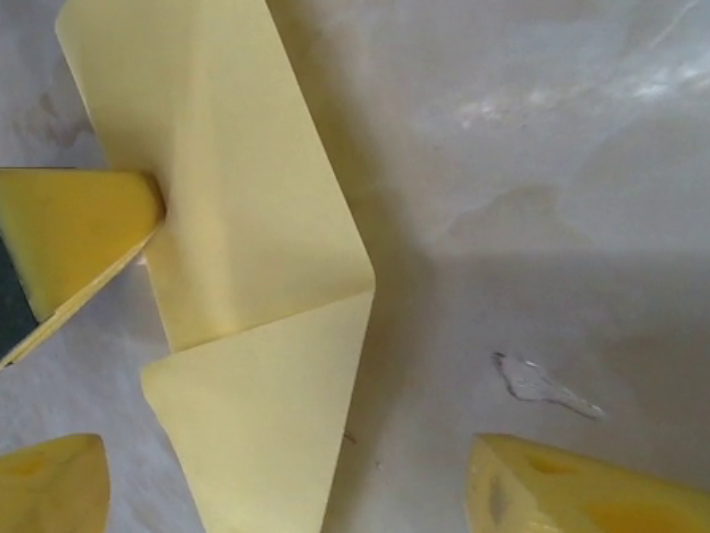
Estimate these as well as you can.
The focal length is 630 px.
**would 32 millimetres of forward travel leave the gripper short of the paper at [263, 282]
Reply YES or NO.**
YES

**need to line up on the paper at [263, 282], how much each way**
5 millimetres to the left; 2 millimetres up

